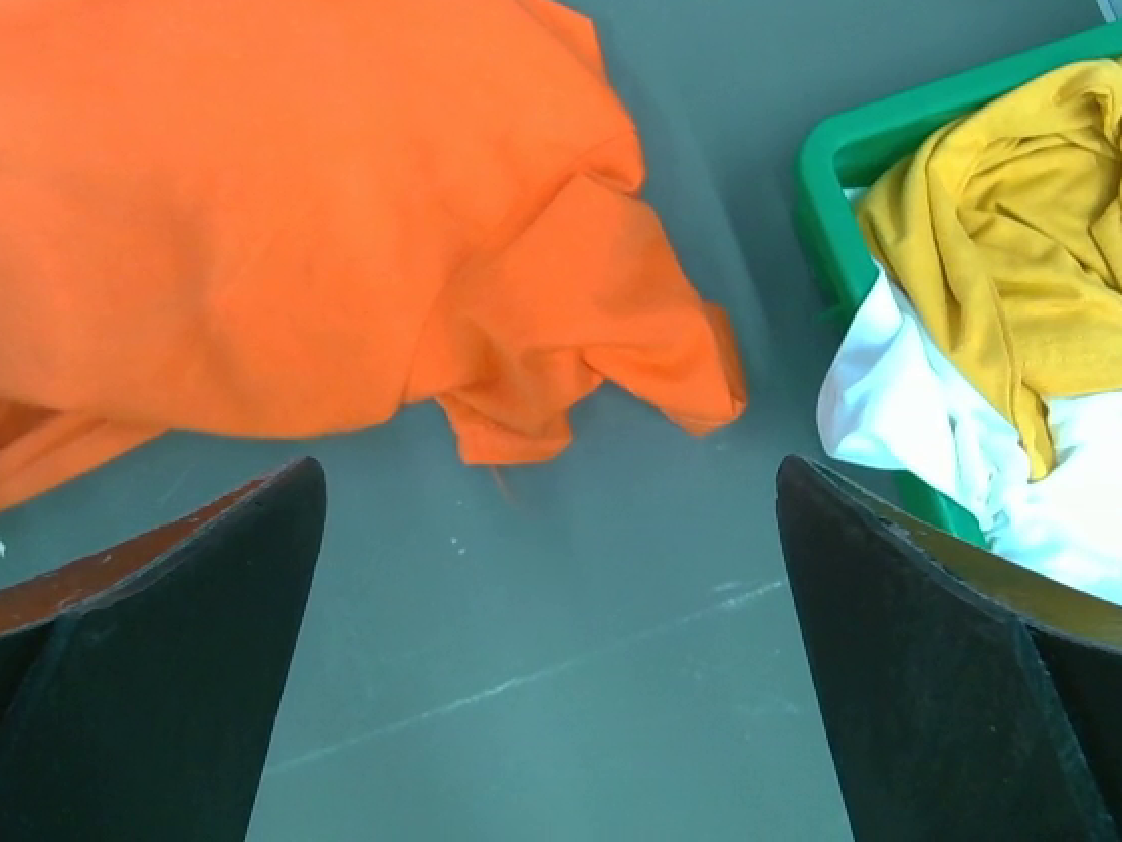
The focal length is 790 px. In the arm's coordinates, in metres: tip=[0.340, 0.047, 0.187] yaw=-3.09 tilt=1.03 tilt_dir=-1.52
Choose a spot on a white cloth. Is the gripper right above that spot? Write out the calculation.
White cloth: at (1102, 525)
Where the gripper would land: (557, 482)
Error right in the image: about 0.184 m
Error up in the image: about -0.015 m
Image right, in the arm's axes = (cos(yaw), sin(yaw)) = (cos(-3.09), sin(-3.09)) = (-0.999, -0.052)
Image up, in the arm's axes = (-sin(yaw), cos(yaw)) = (0.052, -0.999)
Move = error right * image right + error up * image up = 0.184 * (-0.999, -0.052) + (-0.015) * (0.052, -0.999) = (-0.185, 0.005) m
Goal = tip + move = (0.340, 0.047) + (-0.185, 0.005) = (0.155, 0.052) m
Distance to move = sqrt((-0.185)^2 + 0.005^2) = 0.185 m
Lined up (within 0.02 m)? 0.185 >= 0.02, so no
